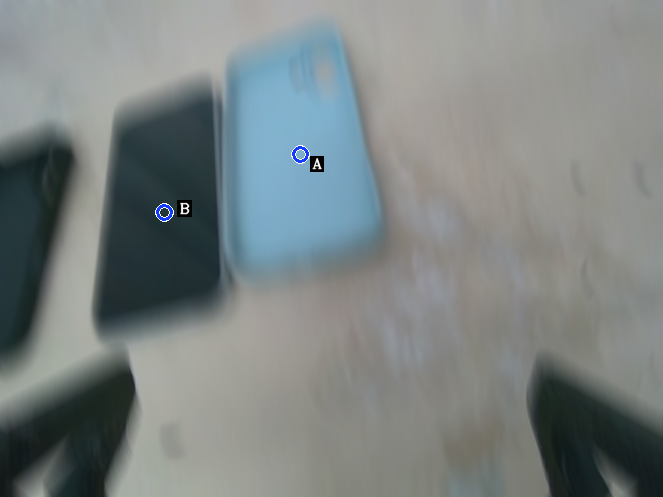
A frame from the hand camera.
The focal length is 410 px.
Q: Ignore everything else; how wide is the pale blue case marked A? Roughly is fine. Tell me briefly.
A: That'd be about 8 centimetres.
